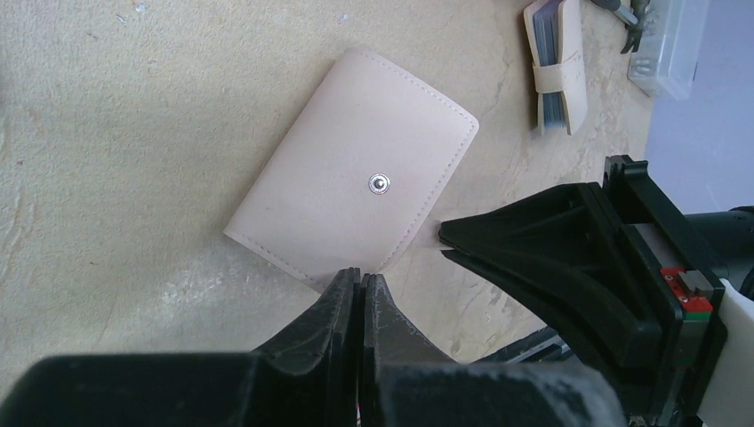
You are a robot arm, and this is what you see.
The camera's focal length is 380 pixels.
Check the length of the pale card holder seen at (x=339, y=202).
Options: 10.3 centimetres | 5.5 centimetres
10.3 centimetres
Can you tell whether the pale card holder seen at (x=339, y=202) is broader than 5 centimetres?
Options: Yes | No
Yes
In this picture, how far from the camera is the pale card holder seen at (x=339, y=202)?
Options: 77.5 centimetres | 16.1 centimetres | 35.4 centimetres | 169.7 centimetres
16.1 centimetres
